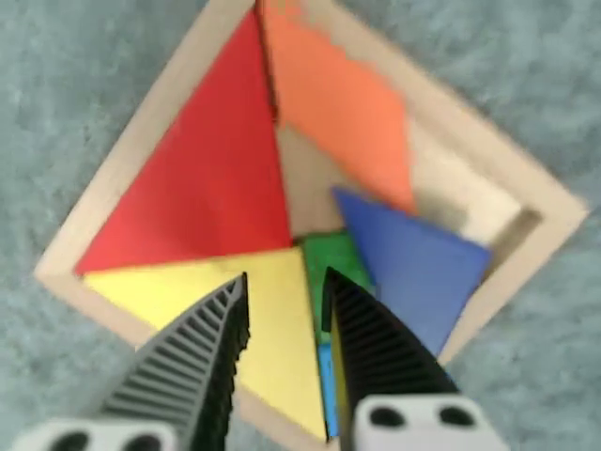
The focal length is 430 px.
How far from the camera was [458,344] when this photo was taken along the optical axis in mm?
126

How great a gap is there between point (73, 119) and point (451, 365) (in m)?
0.131

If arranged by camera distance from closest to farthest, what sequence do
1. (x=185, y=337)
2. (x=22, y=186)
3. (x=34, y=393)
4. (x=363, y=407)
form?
(x=363, y=407) < (x=185, y=337) < (x=22, y=186) < (x=34, y=393)

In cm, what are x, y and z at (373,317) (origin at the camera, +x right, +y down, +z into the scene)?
(2.0, 2.3, 10.2)

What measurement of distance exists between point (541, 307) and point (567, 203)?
1.38 inches

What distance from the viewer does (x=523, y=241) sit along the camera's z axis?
113 mm

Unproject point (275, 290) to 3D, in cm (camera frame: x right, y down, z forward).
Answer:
(-0.4, 2.0, 12.4)

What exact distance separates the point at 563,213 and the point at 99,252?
0.126 meters

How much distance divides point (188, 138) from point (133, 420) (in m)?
0.067

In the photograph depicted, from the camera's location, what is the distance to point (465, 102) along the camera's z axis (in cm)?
10.8

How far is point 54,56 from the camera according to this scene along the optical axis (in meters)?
0.107

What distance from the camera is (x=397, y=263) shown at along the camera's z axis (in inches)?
4.56

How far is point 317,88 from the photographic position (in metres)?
0.106

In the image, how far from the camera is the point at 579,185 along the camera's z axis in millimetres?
115

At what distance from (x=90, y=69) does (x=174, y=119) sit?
24mm

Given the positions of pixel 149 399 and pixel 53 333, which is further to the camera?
pixel 53 333

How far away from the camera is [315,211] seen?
0.116 metres

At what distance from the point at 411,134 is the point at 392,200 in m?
0.018

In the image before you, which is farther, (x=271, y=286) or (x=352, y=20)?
(x=271, y=286)

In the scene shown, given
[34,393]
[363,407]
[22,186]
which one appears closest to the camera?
[363,407]

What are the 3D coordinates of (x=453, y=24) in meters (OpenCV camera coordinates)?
(0.039, -0.047, 0.102)

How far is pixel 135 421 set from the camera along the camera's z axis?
7.3 centimetres

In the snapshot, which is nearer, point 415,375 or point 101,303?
point 415,375
